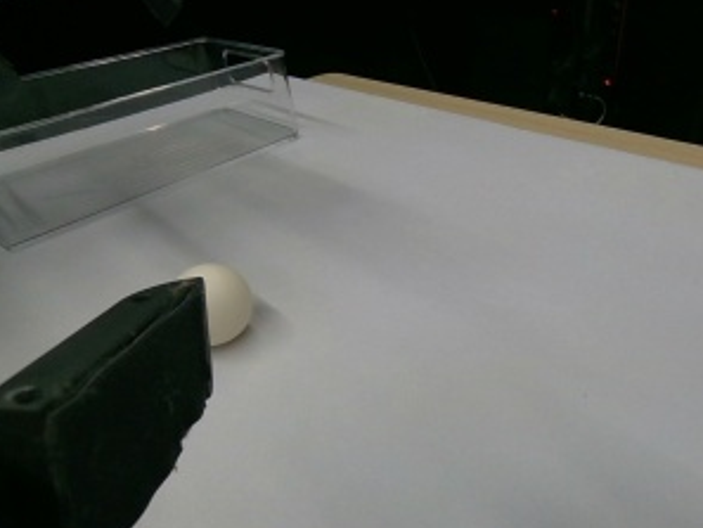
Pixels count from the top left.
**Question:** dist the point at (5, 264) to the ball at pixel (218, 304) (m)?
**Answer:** 0.213 m

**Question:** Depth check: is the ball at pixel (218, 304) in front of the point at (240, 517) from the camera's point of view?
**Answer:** Nope

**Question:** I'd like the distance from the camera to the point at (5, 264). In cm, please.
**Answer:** 37.3 cm

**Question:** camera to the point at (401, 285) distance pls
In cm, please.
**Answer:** 28.5 cm

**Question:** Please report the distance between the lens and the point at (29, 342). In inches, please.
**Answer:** 11.6 in

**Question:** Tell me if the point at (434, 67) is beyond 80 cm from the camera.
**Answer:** Yep

